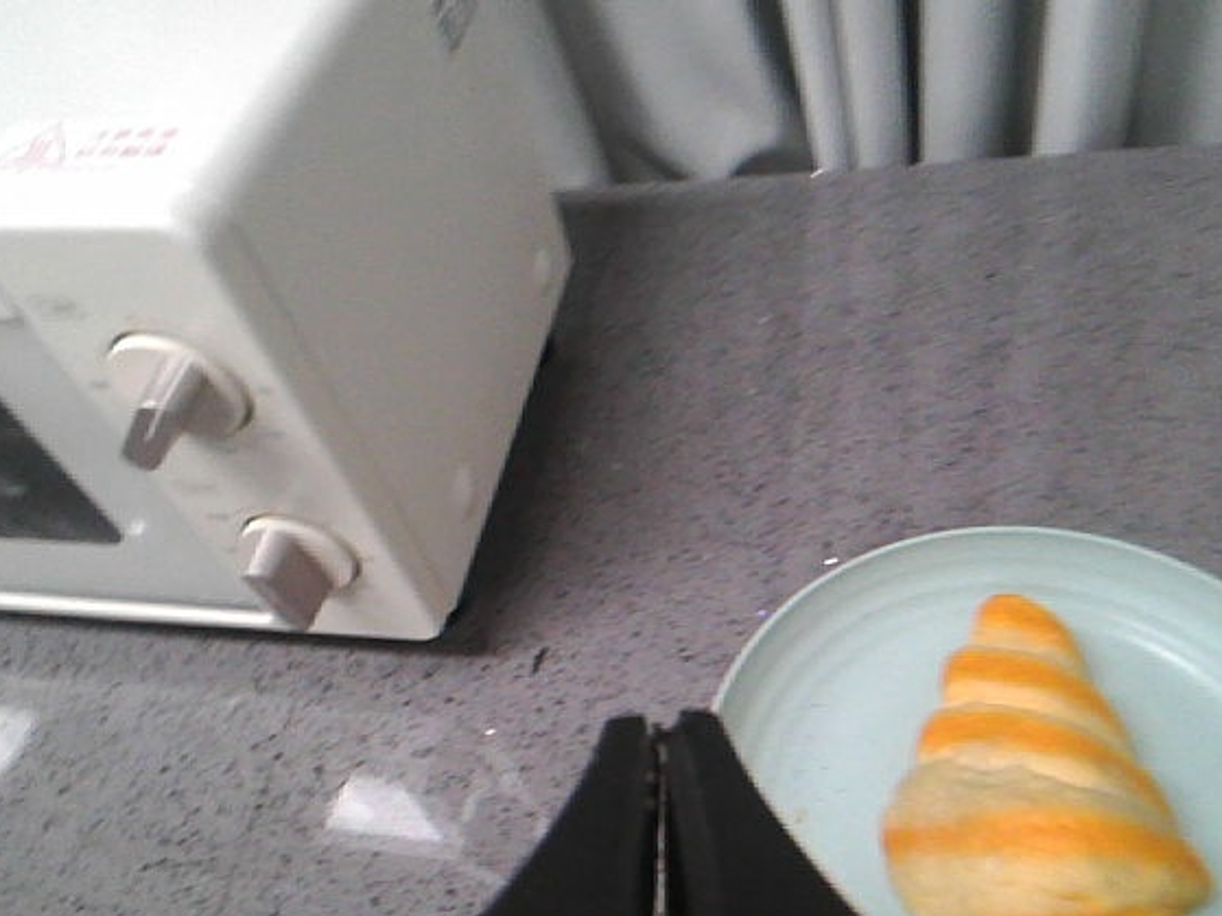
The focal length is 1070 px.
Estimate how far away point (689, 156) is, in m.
0.612
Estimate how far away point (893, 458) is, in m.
0.434
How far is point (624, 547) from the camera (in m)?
0.425
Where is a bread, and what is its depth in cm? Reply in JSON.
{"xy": [1048, 875], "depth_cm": 27.5}
